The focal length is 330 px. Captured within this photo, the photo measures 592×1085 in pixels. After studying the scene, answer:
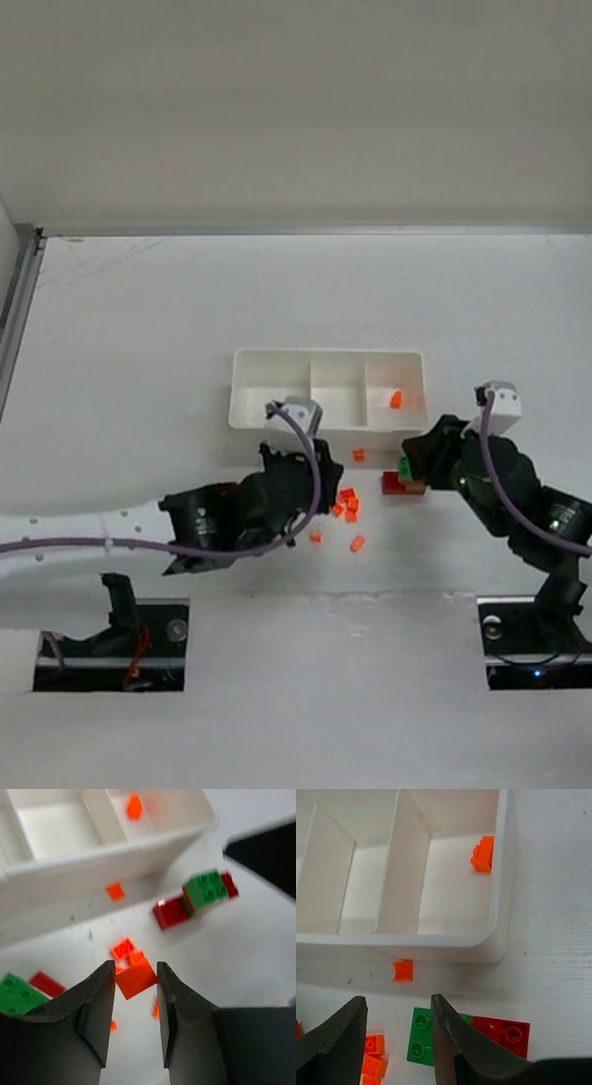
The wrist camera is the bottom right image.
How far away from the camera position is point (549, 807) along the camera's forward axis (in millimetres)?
281

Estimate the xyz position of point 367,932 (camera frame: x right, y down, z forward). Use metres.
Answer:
(-0.072, -0.004, 0.307)

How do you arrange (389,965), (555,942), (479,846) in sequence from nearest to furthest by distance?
(555,942) < (479,846) < (389,965)

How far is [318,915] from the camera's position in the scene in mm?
290

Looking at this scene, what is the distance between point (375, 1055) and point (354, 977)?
77mm

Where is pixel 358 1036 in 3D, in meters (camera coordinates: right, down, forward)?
(-0.034, 0.040, 0.127)

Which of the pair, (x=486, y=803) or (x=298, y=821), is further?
(x=298, y=821)

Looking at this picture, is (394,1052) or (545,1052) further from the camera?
(394,1052)

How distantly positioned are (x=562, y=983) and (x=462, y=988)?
0.073 metres

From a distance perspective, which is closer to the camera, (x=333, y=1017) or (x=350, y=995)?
(x=333, y=1017)

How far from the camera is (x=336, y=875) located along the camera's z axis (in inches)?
12.32

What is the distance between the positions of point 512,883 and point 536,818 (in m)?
0.059

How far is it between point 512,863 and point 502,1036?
0.424ft

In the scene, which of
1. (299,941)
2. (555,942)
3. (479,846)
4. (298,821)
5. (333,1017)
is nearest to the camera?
(333,1017)

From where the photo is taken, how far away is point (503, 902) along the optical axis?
20.3 cm

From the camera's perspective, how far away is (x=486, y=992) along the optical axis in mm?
257

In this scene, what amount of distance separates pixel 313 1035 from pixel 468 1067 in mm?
50

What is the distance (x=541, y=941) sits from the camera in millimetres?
253

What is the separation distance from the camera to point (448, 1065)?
0.084 metres

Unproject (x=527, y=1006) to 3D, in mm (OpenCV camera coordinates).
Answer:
(60, 51, 243)

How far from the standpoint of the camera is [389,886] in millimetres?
240

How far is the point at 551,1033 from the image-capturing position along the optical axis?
0.232 metres

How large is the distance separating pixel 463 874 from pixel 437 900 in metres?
0.031
